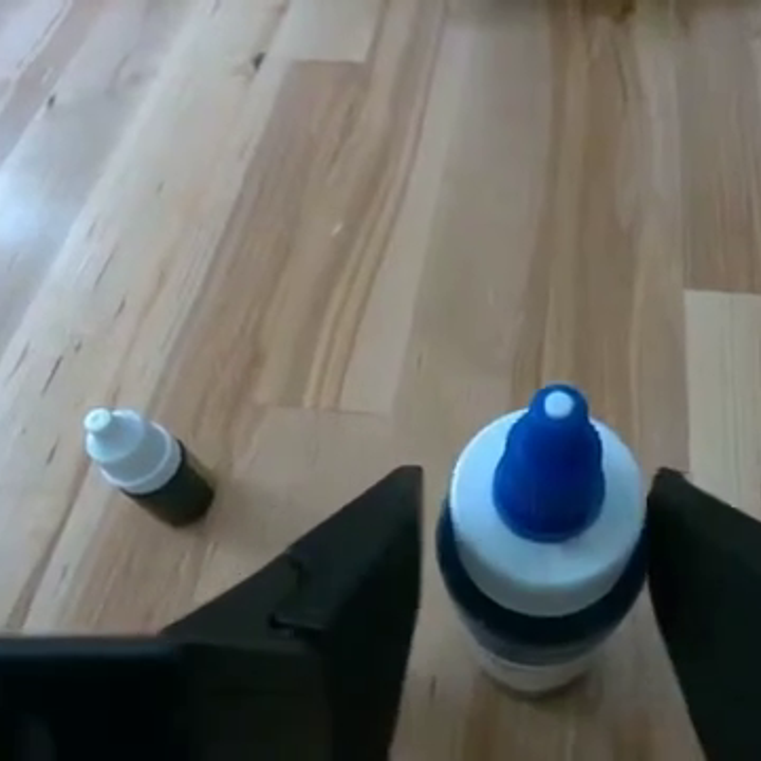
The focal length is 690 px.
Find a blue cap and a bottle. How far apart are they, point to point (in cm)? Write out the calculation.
Blue cap: pixel (550, 472), depth: about 8.3 cm
Bottle: pixel (542, 548), depth: about 9.0 cm
Offset in the image plane: about 1.1 cm
Depth offset = 9.0 - 8.3 = 0.7 cm
Straight-line distance = sqrt(offset in the image plane^2 + depth offset^2) = sqrt(1.1^2 + 0.7^2) = 1.3 cm
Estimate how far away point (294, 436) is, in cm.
20.6
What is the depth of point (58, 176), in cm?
26.7
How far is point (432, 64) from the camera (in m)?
0.293
